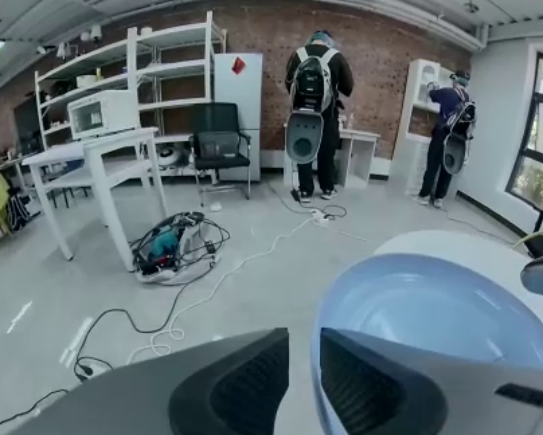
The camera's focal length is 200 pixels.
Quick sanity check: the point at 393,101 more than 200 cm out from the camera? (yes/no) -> yes
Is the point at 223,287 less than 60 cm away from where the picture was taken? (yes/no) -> no
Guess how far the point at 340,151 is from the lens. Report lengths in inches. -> 103.2 in
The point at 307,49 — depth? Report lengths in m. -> 1.444 m
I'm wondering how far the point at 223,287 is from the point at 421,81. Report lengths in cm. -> 330.9 cm
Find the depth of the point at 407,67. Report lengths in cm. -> 215.8 cm
